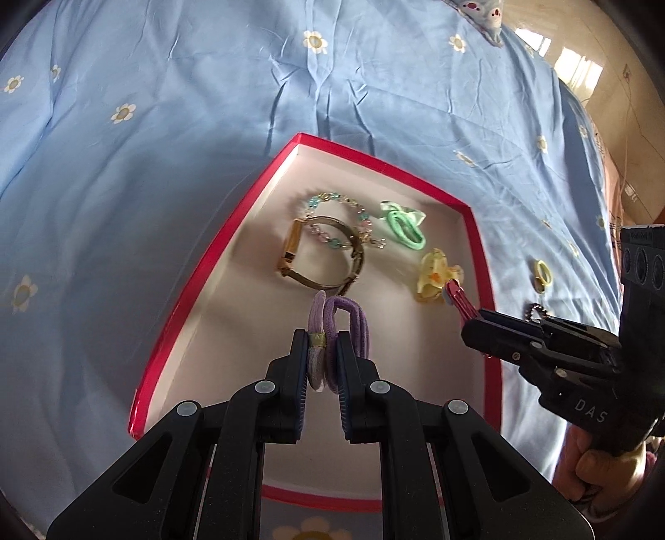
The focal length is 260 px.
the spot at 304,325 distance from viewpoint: 6 in
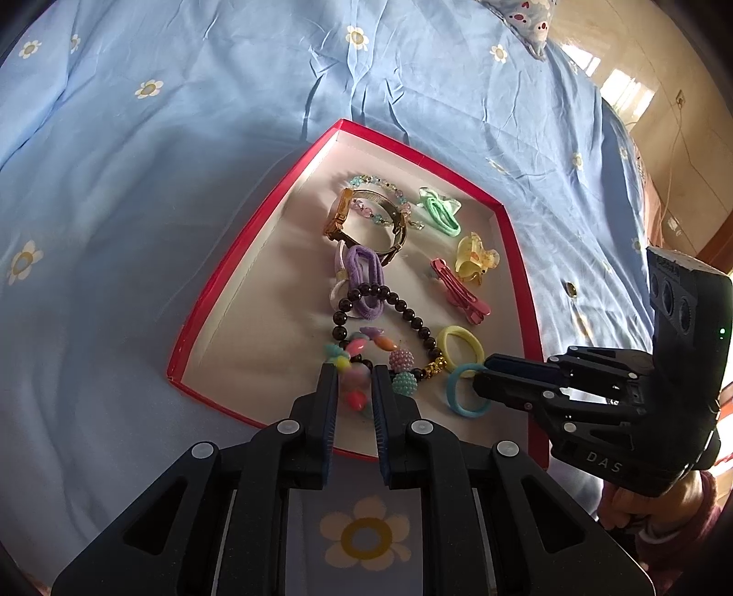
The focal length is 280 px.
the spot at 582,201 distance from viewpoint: 20 in
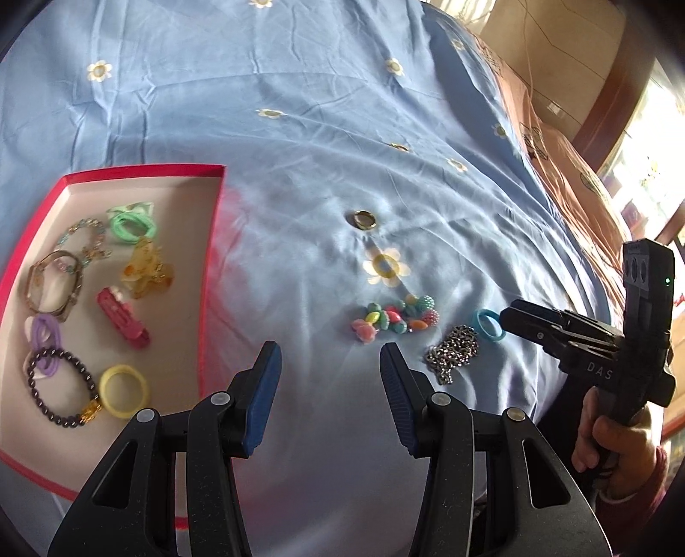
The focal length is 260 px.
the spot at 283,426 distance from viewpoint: 5 in
